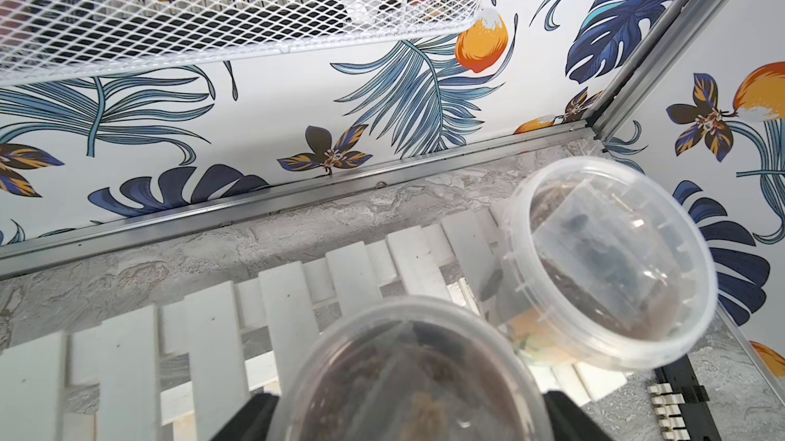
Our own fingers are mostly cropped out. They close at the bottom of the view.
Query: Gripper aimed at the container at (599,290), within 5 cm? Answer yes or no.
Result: No.
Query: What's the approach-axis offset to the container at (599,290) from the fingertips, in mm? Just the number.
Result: 28
